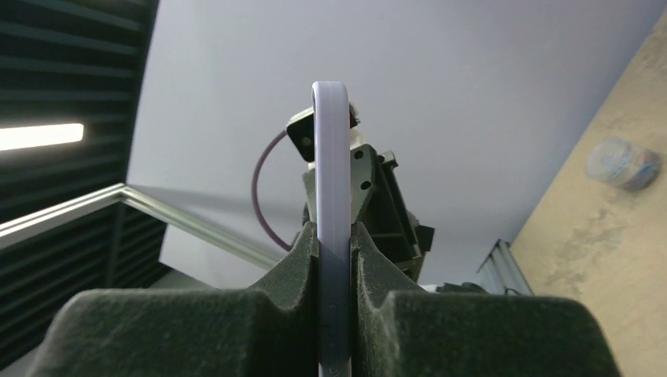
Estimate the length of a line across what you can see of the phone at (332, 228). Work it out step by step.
True span ≈ 1.1 cm
Edge pixels: (317, 229), (350, 228)
Span in pixels = √((350 − 317)² + (229 − 228)²) = 33 px
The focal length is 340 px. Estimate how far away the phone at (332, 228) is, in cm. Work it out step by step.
Depth = focal length × true span ÷ span in pixels = 340 × 1.1 ÷ 33 = 11.3 cm
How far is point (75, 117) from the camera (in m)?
2.308
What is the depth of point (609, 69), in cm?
59.7
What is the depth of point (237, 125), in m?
0.794
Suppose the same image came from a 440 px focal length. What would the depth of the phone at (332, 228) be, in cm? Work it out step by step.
Depth = focal length × true span ÷ span in pixels = 440 × 1.1 ÷ 33 = 14.7 cm
